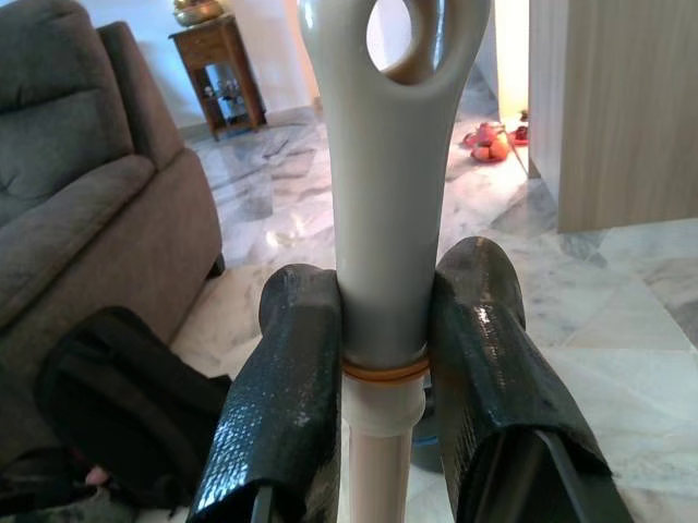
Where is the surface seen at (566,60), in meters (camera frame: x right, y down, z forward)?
(0.507, -0.463, 1.024)

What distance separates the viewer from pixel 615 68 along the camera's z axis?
3.334 feet

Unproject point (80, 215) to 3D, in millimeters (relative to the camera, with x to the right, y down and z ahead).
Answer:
(-555, -91, 915)

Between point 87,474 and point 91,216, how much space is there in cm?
50.9

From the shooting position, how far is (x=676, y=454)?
763 mm

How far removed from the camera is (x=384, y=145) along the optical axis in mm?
69

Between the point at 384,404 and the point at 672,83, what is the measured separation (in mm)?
1261

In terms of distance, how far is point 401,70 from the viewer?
0.245ft

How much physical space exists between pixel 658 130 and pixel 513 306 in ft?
4.213

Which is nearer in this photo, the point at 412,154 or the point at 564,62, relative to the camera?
the point at 412,154

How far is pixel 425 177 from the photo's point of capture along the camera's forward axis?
7.4 cm

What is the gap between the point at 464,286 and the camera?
3.32 inches

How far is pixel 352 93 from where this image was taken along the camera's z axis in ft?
0.214

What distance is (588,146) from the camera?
1127 mm

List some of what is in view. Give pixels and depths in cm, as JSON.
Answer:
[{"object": "handle", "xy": [384, 207], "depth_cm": 7.5}]

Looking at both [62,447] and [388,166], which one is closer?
[388,166]

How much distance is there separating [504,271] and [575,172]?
1.241m

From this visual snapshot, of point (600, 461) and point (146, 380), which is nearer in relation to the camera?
point (600, 461)
